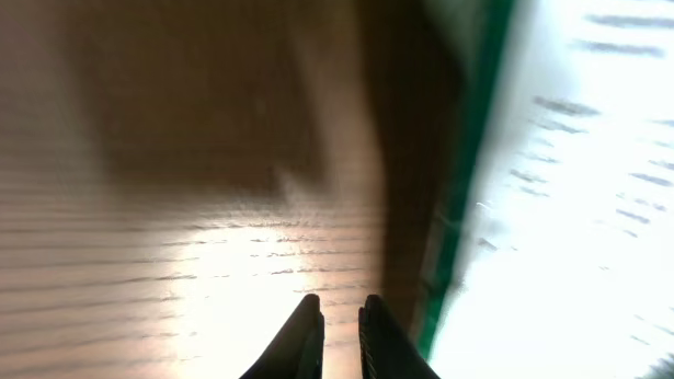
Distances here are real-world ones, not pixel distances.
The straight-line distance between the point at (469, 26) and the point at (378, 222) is 71 millimeters.
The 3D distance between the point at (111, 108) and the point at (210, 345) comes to 83 millimeters.
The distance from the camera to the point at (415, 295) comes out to 149 millimeters.
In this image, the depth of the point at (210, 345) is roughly 122 millimeters.
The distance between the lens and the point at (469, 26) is 111 millimeters.
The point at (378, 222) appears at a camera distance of 128 millimeters.
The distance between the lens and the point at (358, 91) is 107 millimeters.
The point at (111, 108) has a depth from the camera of 87 millimeters.
